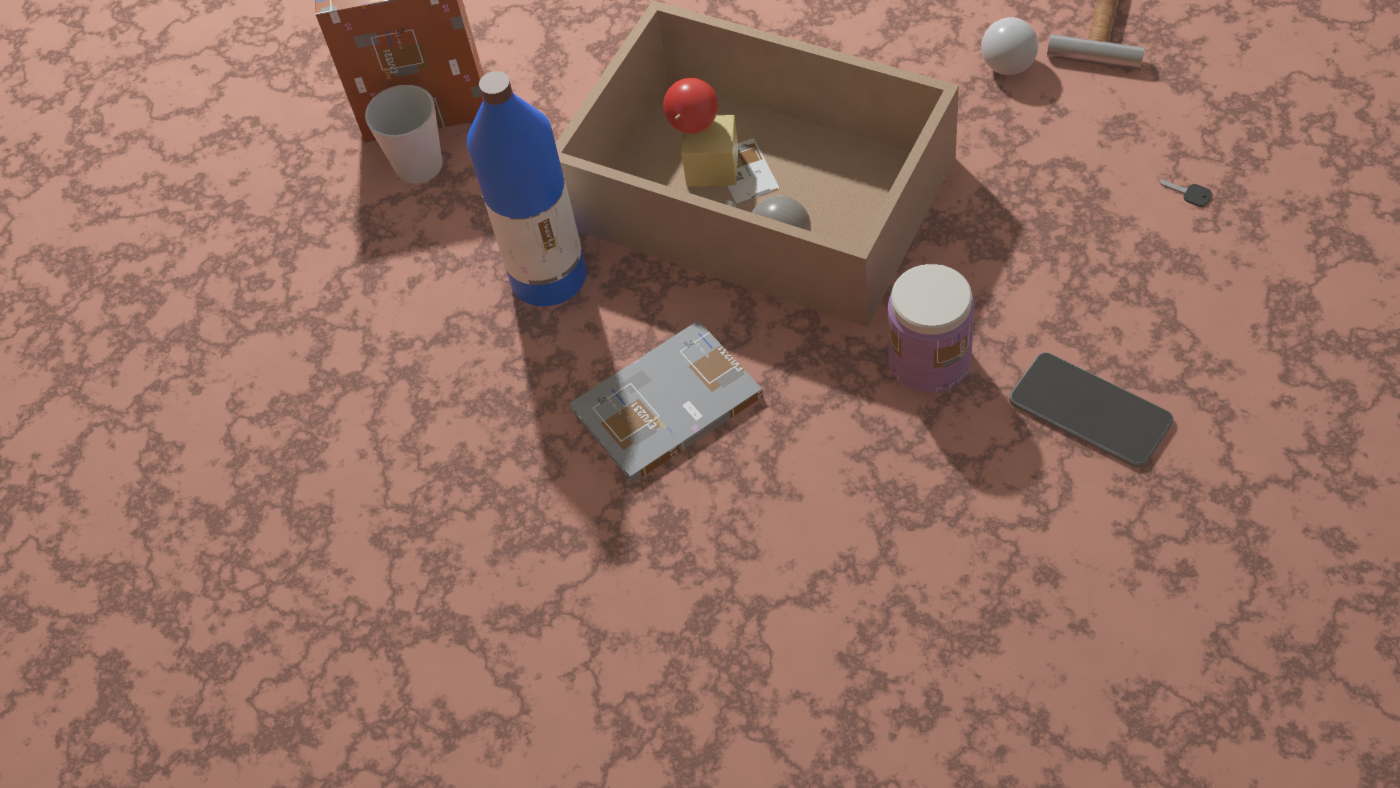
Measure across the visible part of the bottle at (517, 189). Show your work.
Physical span ≈ 8.5 cm
Endpoints: (483, 198), (563, 178)
Span in the image = √((563 - 483)² + (198 - 178)²) = 82 px
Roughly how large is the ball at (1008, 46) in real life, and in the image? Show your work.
Physical span ≈ 6.5 cm
Endpoints: (997, 71), (1022, 20)
Span in the image = √((1022 - 997)² + (71 - 20)²) = 57 px
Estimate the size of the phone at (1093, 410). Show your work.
Physical span ≈ 15.5 cm
Endpoints: (1023, 375), (1159, 443)
Span in the image = √((1159 - 1023)² + (443 - 375)²) = 152 px
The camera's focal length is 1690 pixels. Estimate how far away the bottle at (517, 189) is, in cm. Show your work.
Distance from the camera = focal length · physical span / span in the image = 1690 · 8.5 / 82 = 175.2 cm
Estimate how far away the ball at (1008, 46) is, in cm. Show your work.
Distance from the camera = focal length · physical span / span in the image = 1690 · 6.5 / 57 = 192.7 cm
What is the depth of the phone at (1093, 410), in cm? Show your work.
Distance from the camera = focal length · physical span / span in the image = 1690 · 15.5 / 152 = 172.3 cm
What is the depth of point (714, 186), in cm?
196.0
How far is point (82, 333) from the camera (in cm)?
193.4
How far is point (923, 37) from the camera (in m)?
2.06
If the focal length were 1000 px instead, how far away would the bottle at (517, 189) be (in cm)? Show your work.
Distance from the camera = focal length · physical span / span in the image = 1000 · 8.5 / 82 = 103.7 cm
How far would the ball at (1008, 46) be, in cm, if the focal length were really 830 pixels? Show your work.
Distance from the camera = focal length · physical span / span in the image = 830 · 6.5 / 57 = 94.6 cm
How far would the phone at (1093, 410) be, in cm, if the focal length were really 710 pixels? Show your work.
Distance from the camera = focal length · physical span / span in the image = 710 · 15.5 / 152 = 72.4 cm
